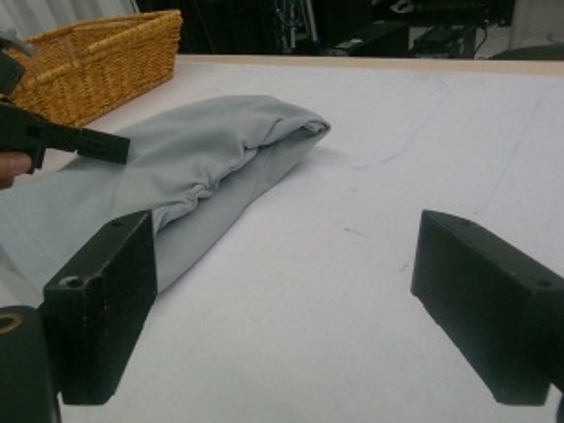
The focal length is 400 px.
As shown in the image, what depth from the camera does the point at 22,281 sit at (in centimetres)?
26.3

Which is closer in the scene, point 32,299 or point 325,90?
point 32,299

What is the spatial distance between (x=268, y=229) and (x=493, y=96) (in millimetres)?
244

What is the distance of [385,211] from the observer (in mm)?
262

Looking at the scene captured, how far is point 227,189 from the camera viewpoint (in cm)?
30.0

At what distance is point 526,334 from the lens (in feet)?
0.234

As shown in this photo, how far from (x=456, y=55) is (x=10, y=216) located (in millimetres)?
1552

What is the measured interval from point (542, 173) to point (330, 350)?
0.187 m

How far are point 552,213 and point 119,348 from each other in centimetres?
24.6

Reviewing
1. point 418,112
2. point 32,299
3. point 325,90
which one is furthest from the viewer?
point 325,90

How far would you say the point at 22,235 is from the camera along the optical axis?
9.92 inches

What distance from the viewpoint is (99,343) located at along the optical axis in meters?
0.068

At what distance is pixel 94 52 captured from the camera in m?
0.456

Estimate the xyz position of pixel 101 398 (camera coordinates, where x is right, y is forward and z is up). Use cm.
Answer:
(-3.3, 6.9, -3.4)

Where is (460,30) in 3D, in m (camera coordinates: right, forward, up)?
(0.662, 1.541, 0.677)

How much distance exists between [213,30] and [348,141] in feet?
5.632

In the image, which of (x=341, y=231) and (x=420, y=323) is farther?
(x=341, y=231)

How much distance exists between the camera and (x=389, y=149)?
0.323m

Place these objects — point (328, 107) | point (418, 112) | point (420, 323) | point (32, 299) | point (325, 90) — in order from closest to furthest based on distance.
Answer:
point (420, 323) → point (32, 299) → point (418, 112) → point (328, 107) → point (325, 90)

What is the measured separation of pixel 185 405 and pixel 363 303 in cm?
9.9

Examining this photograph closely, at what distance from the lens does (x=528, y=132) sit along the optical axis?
0.308 metres

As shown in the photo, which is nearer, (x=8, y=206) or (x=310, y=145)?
(x=8, y=206)

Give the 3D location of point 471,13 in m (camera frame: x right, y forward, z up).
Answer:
(1.102, 2.421, 1.159)
